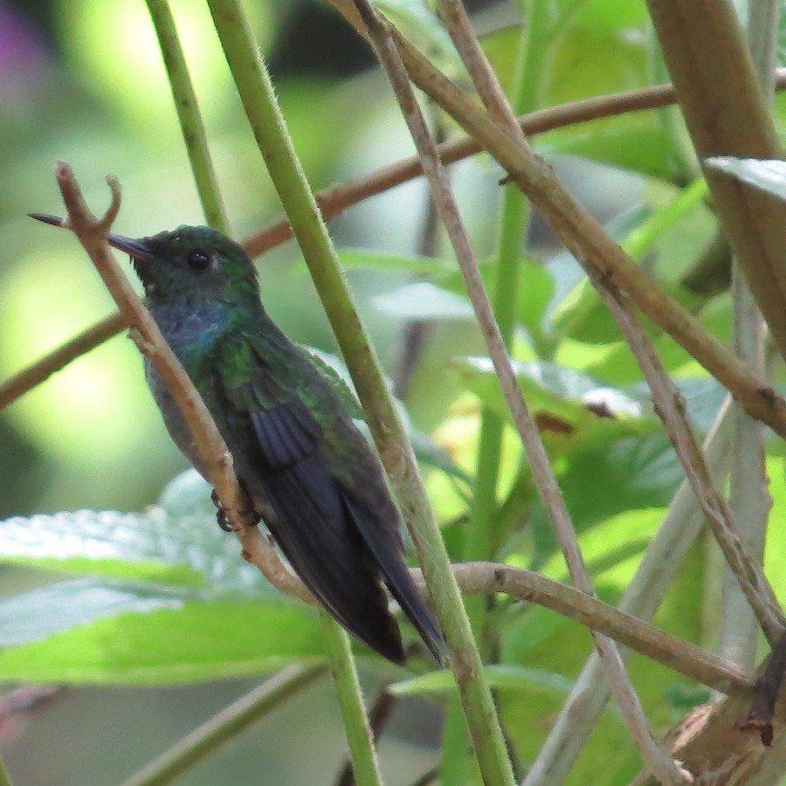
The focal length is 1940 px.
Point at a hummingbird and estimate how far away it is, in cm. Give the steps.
Position in the image: (279, 434)
Edges: (159, 232), (439, 660)
Size in pixels = √((439 − 159)² + (660 − 232)²) = 511 px
Real size ≈ 9.0 cm
Distance = focal length × real size / size in pixels = 1940 × 9.0 / 511 = 34.2 cm
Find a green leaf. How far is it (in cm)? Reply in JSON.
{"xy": [169, 645], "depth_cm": 33.8}
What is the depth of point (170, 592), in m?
0.338
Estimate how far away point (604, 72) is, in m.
0.434
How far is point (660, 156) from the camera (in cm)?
37.1
